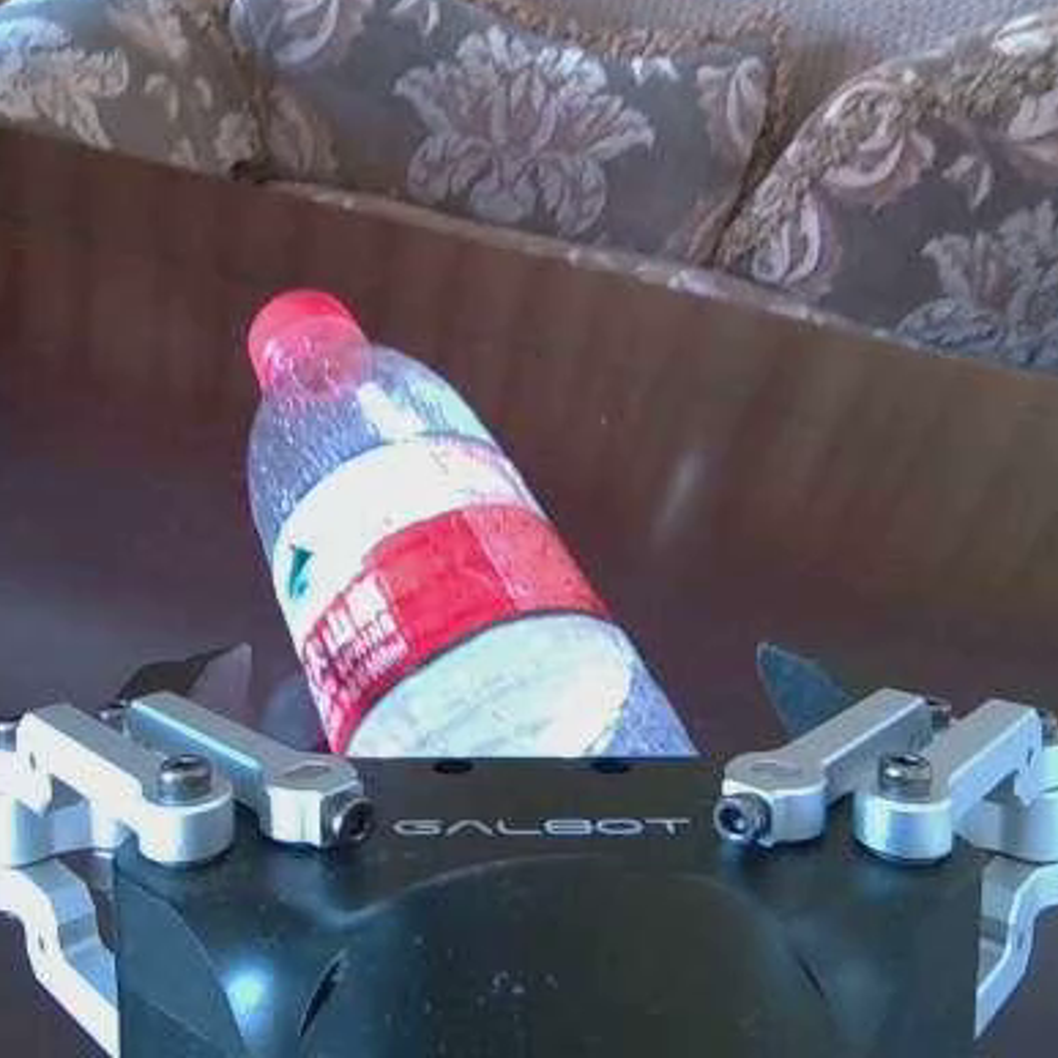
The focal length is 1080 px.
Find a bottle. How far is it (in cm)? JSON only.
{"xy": [436, 580], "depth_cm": 20.9}
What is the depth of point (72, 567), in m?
0.278
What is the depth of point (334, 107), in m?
1.313
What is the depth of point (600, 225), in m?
1.344
